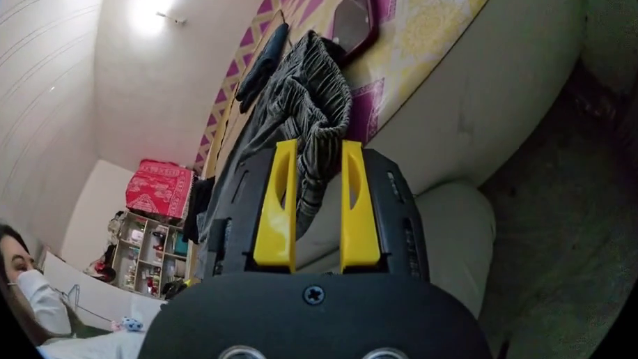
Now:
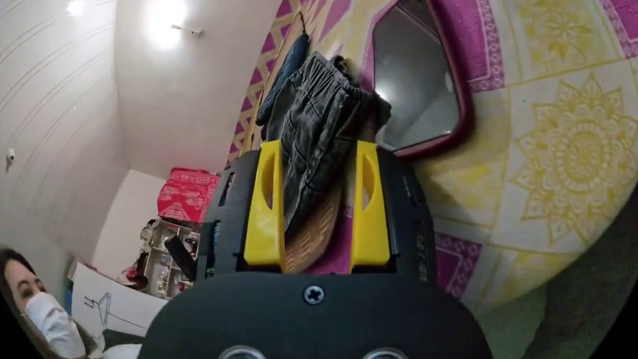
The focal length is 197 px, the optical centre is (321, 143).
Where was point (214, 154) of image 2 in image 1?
[185, 146]
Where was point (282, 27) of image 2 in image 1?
[261, 23]
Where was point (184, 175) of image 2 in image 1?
[153, 166]
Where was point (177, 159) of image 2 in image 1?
[148, 151]
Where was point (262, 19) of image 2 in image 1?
[243, 14]
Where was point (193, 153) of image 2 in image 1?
[165, 144]
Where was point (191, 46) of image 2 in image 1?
[173, 34]
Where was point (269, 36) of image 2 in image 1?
[248, 31]
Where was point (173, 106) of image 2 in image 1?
[148, 94]
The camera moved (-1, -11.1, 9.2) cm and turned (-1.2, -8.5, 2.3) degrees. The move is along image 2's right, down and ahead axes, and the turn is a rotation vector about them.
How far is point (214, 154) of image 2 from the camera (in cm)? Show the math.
Same point in image 1: (185, 146)
Lens distortion: too large to triangulate
Depth ≈ 287.9 cm
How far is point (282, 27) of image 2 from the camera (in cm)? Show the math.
Same point in image 1: (261, 23)
Lens distortion: too large to triangulate
Depth ≈ 177.8 cm
